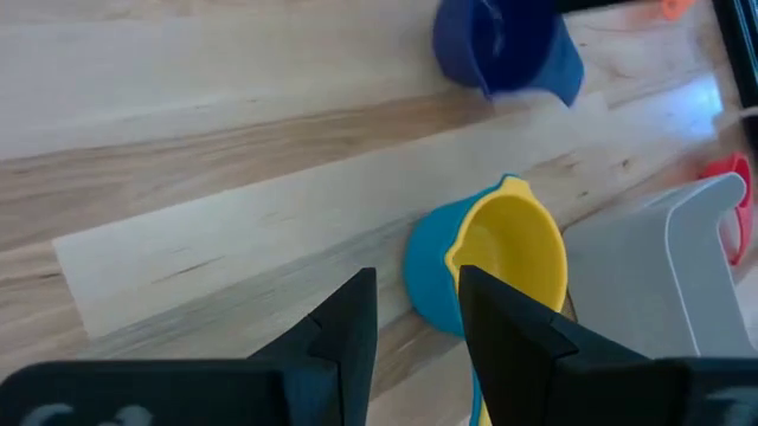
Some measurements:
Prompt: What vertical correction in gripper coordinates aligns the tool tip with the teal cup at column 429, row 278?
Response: down: 46 mm

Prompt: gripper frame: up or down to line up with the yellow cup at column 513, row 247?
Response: down

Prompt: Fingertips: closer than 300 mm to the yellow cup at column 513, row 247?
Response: yes

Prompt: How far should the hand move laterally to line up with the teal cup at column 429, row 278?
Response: right: 14 mm

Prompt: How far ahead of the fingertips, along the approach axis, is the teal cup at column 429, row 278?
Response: 84 mm

